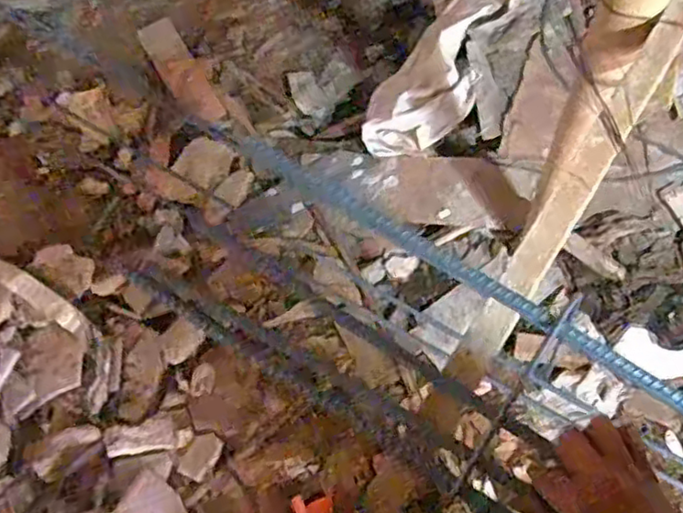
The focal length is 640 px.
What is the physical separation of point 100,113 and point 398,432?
114.8cm

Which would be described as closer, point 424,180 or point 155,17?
point 424,180

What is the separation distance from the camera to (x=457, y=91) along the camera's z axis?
1447 mm

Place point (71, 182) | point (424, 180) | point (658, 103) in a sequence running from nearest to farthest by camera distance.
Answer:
point (658, 103) → point (424, 180) → point (71, 182)

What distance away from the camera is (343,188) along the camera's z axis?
5.212 feet

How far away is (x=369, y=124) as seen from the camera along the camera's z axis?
1513 mm

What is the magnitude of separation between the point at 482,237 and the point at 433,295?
18.0cm

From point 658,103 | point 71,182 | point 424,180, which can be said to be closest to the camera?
point 658,103

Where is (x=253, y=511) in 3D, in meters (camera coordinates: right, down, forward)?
(-0.179, 0.537, 1.392)

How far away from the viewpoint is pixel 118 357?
155.9cm

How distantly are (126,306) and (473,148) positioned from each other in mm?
891

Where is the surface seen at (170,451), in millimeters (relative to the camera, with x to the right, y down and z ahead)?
(-359, 422, 1455)

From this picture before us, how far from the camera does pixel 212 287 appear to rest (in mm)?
1606

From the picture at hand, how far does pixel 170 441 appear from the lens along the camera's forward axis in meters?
1.470

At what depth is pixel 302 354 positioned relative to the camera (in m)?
1.499

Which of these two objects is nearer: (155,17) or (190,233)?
(190,233)

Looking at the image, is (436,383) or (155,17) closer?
(436,383)

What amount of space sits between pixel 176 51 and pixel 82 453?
1061mm

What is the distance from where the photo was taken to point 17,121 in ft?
5.974

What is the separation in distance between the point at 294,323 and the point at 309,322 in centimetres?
3.5

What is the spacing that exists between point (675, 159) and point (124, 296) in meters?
1.294

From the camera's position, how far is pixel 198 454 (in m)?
1.446

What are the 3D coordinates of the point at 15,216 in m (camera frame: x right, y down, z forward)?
(-0.784, -0.098, 1.713)
